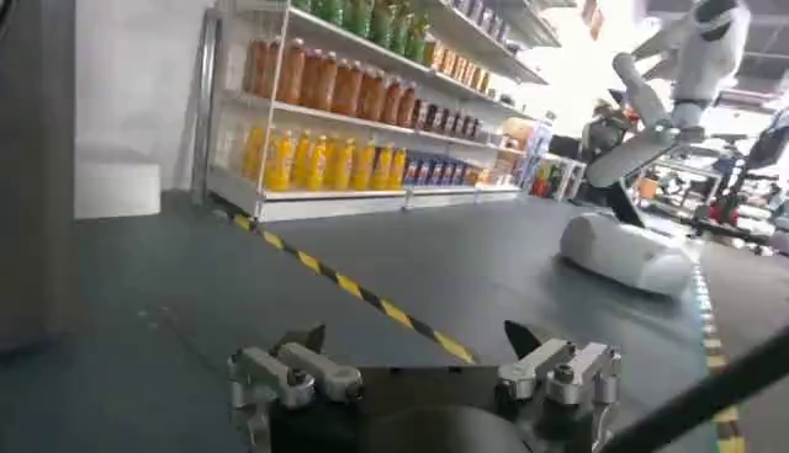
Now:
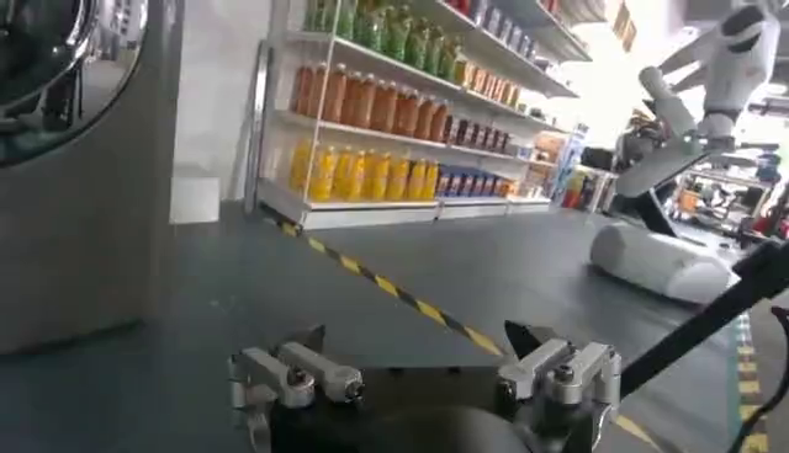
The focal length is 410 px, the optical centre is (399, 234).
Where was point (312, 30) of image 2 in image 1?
[265, 0]
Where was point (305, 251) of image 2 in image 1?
[259, 247]
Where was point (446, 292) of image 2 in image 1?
[414, 290]
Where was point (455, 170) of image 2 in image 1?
[423, 157]
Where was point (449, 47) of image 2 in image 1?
[417, 25]
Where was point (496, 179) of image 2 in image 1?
[465, 166]
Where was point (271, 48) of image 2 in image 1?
[219, 18]
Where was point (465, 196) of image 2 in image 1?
[433, 184]
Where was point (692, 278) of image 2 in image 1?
[660, 270]
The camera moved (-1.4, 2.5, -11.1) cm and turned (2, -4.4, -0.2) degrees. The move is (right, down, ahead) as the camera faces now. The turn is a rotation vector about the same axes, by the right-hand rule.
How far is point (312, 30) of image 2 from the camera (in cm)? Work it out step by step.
Match in image 1: (265, 0)
Lens distortion: small
With the camera's turn undone = (265, 0) rotated by (-2, 4.4, 0.2) degrees = (302, 23)
Disparity in x = 302 - 312 = -10 px
Pixels from centre = 302 - 399 = -97 px
Depth = (focal length · move right - pixels from centre · move ahead) / disparity = (410 · (-1.4) - (-97) · (-11.1)) / (-10) = (-574 - 1076.7) / (-10) = -1650.7 / (-10) = 165.1 cm
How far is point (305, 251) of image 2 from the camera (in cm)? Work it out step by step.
Match in image 1: (259, 247)
Lens distortion: small
With the camera's turn undone = (259, 247) rotated by (-2, 4.4, 0.2) degrees = (293, 260)
Disparity in x = 293 - 305 = -12 px
Pixels from centre = 293 - 399 = -106 px
Depth = (focal length · move right - pixels from centre · move ahead) / disparity = (410 · (-1.4) - (-106) · (-11.1)) / (-12) = (-574 - 1176.6) / (-12) = -1750.6 / (-12) = 145.9 cm
